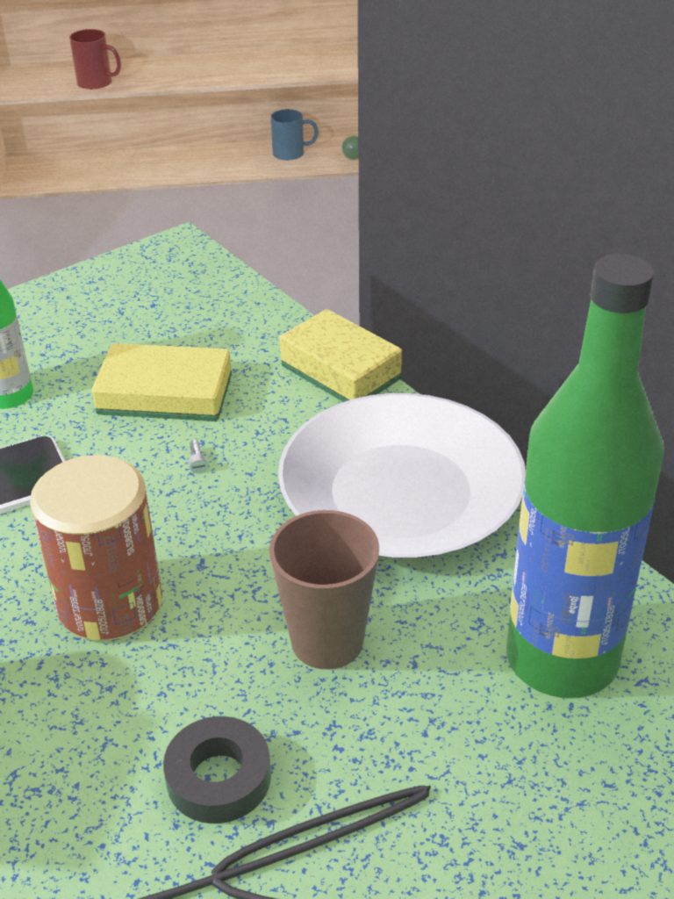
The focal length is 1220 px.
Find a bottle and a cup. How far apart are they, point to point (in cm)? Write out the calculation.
Bottle: at (587, 499), depth ≈ 68.1 cm
Cup: at (325, 559), depth ≈ 82.0 cm
Gap across the image ≈ 15.4 cm
Depth gap = 82.0 - 68.1 = 13.9 cm
Straight-line distance = √(gap across the image² + depth gap²) = √(15.4² + 13.9²) = 20.7 cm
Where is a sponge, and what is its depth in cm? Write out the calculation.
Position in the image: (162, 382)
Edge pixels: (96, 378), (228, 385)
Size in the image = √((228 - 96)² + (385 - 378)²) = 132 px
True size ≈ 10.9 cm
Depth = focal length · true size / size in the image = 1220 · 10.9 / 132 = 100.7 cm
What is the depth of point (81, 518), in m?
0.77
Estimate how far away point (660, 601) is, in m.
0.85
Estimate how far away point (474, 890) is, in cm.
69.2
